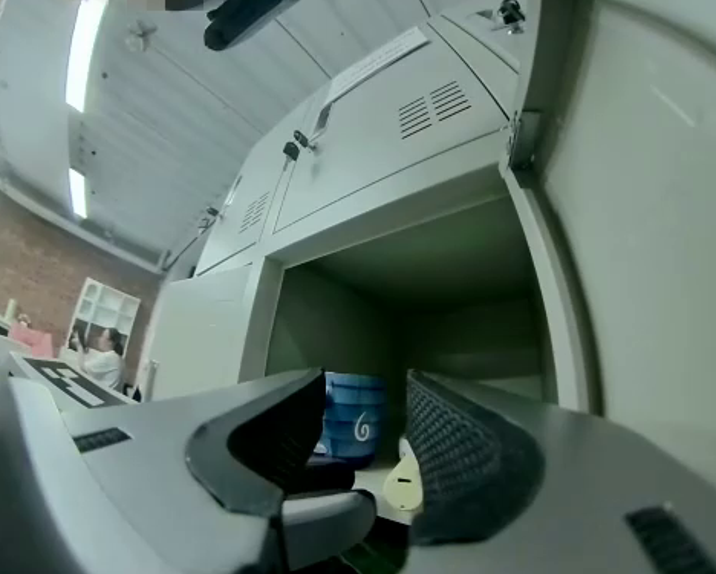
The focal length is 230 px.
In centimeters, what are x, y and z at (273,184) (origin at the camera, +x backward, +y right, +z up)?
(-33.2, -13.6, 16.0)

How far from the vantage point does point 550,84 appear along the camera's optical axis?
0.056 metres

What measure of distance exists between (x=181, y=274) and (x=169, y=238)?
2.118ft

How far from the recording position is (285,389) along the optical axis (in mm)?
84

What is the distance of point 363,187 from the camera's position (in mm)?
187

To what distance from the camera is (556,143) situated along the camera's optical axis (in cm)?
7.5

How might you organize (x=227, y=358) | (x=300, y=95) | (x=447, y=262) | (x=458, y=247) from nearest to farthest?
(x=227, y=358) → (x=458, y=247) → (x=447, y=262) → (x=300, y=95)

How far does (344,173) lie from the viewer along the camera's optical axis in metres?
0.213

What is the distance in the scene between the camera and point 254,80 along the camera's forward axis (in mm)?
1150

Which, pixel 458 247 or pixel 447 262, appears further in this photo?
pixel 447 262

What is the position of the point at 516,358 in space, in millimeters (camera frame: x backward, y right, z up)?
(-389, 299, -145)

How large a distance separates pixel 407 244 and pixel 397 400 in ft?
1.234

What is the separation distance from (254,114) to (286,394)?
2049mm

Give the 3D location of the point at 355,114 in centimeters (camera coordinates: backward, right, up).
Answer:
(-25.4, -0.4, 22.7)

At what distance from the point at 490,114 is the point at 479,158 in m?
0.047

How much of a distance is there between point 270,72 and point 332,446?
74.91 inches

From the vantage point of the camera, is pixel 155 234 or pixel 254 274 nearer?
pixel 254 274

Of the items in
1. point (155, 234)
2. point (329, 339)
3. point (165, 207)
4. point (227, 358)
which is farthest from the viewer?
point (155, 234)

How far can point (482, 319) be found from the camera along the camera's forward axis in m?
0.450

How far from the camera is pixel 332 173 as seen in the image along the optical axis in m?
0.228

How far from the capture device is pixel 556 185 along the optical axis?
0.084 meters

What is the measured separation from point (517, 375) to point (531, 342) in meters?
0.069
